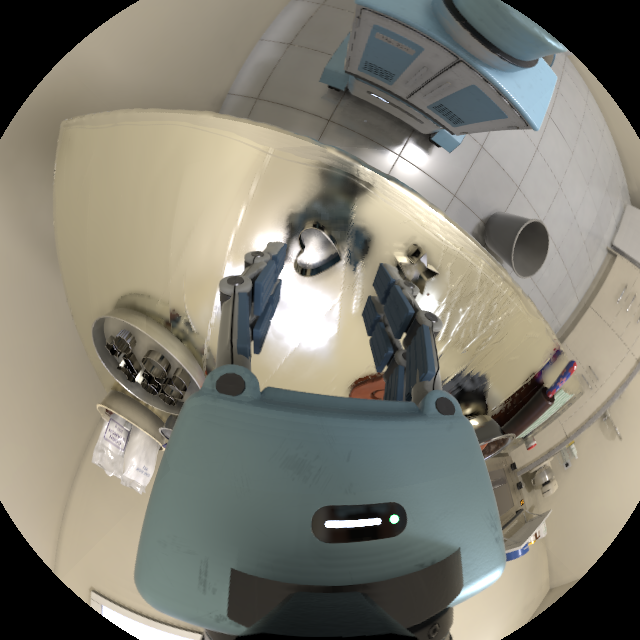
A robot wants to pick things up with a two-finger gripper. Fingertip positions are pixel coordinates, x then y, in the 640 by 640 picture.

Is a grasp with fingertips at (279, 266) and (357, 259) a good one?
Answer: Yes

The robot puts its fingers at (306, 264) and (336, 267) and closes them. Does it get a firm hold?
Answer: No

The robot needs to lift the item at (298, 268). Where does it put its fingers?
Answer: [[283, 273], [356, 257]]

